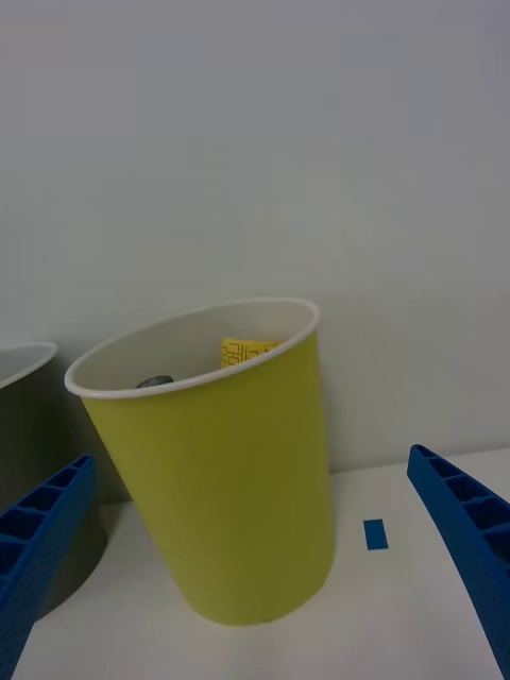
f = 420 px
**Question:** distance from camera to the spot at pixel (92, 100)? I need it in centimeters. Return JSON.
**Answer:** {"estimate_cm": 39.8}

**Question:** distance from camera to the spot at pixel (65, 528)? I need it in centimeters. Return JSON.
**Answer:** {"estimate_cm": 11.8}

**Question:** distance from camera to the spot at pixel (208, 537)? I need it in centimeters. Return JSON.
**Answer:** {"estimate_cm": 30.5}

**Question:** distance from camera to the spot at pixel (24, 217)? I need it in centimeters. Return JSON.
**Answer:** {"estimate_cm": 43.5}

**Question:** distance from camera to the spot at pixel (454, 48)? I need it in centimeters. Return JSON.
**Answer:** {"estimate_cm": 36.4}

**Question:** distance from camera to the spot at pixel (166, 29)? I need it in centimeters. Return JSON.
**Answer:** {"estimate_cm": 37.6}

